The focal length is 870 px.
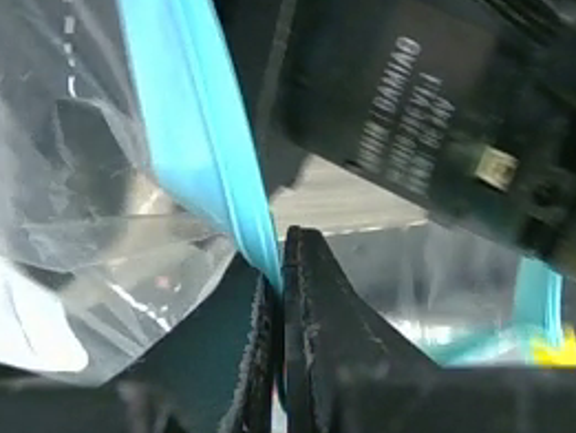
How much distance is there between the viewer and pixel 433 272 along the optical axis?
44.3cm

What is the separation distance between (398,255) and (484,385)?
0.398 meters

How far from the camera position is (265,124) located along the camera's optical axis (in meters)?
0.162

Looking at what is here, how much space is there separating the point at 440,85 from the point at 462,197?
0.072 feet

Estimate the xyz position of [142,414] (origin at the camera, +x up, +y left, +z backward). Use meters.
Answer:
(-0.008, 0.006, -0.034)

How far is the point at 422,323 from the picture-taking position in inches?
17.55

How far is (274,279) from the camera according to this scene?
0.118 meters

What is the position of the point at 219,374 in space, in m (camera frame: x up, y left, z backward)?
(-0.015, 0.007, -0.085)

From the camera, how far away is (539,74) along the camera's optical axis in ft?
0.471

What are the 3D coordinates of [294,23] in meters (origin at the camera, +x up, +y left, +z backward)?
(0.034, -0.001, -0.151)

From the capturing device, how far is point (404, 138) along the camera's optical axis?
157 mm

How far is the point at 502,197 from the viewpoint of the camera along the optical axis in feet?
0.508

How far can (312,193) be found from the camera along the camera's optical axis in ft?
1.245

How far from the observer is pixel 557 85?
0.143m

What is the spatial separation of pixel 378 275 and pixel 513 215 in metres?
0.274
